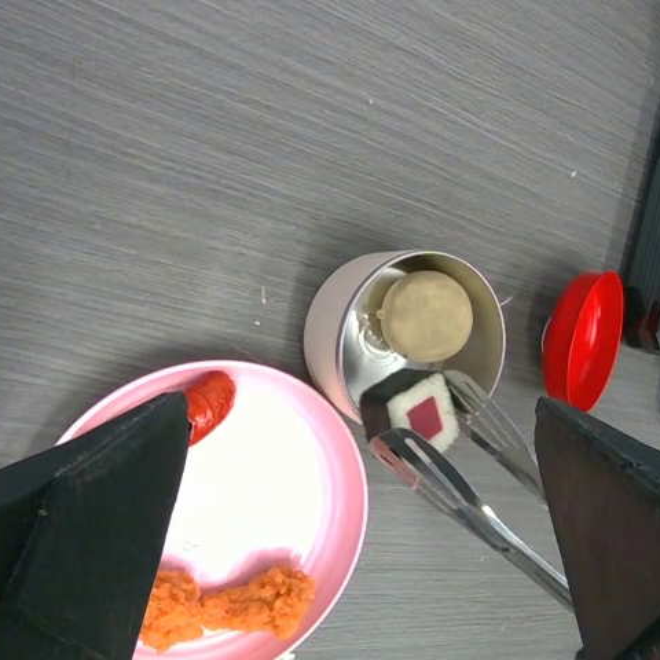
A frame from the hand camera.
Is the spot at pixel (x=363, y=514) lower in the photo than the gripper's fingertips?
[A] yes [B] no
A
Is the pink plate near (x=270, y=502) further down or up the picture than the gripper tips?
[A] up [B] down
B
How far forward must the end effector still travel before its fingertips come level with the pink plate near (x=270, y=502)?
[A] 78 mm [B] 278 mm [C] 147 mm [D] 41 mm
A
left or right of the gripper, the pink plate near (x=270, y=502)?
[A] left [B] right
A
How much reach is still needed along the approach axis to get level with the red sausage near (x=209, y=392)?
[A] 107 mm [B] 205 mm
A
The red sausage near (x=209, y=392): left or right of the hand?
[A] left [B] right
A
